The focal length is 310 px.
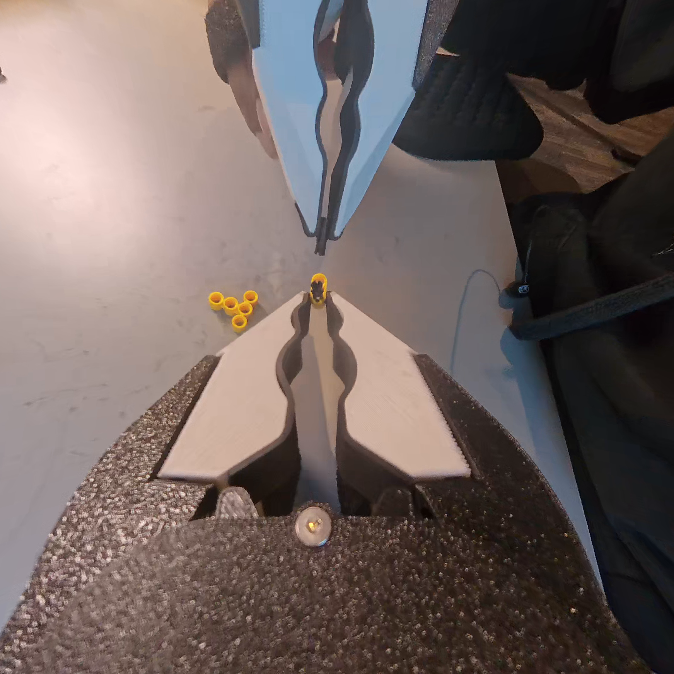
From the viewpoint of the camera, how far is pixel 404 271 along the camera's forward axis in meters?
0.215

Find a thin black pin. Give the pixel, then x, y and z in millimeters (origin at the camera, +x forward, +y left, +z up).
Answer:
(321, 239), at (136, 7, 44)

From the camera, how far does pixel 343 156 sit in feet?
0.415

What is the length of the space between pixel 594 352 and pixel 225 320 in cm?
19.7

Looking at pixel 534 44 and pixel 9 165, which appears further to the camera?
pixel 534 44

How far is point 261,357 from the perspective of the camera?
9.5 cm

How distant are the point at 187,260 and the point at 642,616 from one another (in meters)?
0.302

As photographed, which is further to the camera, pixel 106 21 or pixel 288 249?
pixel 106 21

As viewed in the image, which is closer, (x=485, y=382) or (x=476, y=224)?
(x=485, y=382)

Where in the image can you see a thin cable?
(462,299)

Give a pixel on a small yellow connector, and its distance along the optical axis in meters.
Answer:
(318,288), 0.140 meters

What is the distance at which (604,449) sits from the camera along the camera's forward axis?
0.168 m

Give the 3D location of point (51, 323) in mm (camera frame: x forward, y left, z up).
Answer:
(142, 137, 7)

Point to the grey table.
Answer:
(92, 198)

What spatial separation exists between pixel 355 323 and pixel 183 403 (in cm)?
6.1

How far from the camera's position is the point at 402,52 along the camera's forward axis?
116mm

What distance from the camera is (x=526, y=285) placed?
0.217 metres

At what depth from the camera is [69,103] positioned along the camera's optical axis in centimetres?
19.1

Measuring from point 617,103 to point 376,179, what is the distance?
0.239m

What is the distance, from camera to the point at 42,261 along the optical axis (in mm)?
151

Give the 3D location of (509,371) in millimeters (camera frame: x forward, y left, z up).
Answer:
(206, -110, -21)
